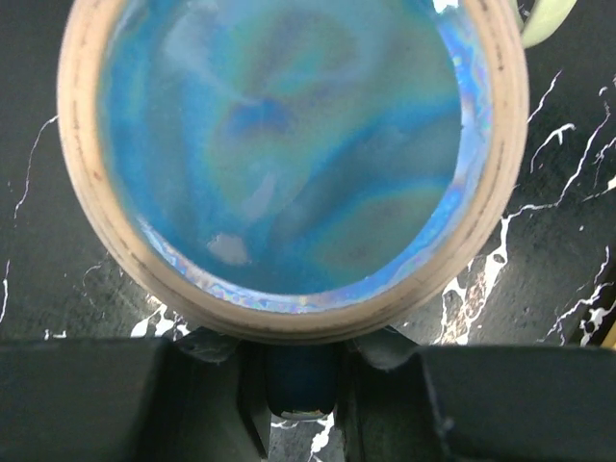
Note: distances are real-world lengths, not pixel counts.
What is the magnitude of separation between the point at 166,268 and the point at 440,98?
57mm

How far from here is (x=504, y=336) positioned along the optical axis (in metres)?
0.198

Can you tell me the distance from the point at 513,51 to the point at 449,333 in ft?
0.531

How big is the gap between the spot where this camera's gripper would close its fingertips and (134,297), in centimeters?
9.4

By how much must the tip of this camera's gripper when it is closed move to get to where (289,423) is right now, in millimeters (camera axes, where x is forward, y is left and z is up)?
(56, 9, -85)

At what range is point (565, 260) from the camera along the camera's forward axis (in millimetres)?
189

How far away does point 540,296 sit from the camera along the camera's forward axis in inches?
7.61

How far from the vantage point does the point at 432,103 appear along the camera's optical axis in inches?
2.52

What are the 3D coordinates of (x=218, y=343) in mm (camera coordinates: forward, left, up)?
(78, 19, -23)

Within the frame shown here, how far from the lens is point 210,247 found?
0.070m

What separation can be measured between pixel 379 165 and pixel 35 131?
173 mm

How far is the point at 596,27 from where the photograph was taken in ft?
0.544

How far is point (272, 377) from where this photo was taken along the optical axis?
0.092 metres

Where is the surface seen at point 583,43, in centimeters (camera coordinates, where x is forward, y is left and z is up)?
(16.7, -12.3, 8.6)

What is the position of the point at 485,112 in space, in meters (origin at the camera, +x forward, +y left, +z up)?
(0.064, -0.030, 0.021)

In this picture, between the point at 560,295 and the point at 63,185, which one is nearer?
the point at 63,185

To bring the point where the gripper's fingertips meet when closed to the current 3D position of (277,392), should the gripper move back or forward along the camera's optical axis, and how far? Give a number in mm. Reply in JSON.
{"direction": "back", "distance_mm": 57}

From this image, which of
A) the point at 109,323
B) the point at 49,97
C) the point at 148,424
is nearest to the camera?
the point at 148,424

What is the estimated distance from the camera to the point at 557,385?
0.106 feet

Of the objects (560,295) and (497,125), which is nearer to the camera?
(497,125)

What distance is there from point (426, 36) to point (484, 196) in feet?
0.096

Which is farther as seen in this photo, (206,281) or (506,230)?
(506,230)

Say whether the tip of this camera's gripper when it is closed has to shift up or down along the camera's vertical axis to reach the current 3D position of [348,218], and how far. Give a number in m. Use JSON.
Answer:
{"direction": "up", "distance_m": 0.022}

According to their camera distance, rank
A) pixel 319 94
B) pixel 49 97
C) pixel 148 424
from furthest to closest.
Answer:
pixel 49 97, pixel 319 94, pixel 148 424

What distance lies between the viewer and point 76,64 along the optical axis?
2.41 inches

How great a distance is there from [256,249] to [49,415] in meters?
0.043

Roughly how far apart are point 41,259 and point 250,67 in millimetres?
172
